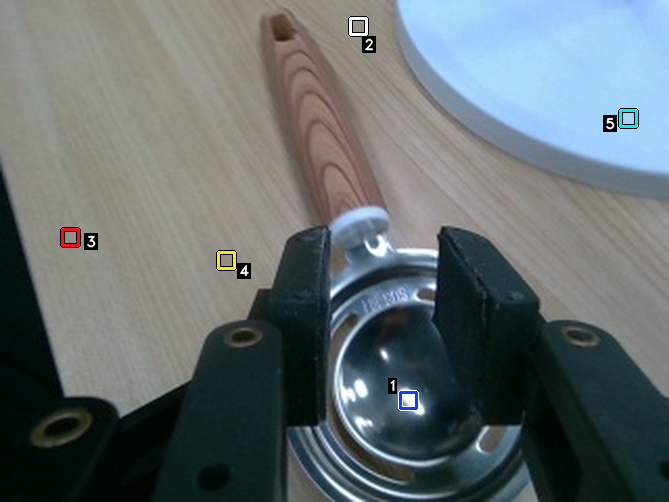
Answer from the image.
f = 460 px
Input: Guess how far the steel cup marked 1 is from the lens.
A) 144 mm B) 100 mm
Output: B
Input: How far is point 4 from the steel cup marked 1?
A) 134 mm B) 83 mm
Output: B
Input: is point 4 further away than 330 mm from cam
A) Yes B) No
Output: B
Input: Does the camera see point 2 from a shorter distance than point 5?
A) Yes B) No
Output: B
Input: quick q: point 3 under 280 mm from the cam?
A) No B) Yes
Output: B
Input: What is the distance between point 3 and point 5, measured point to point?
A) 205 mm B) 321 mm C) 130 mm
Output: A
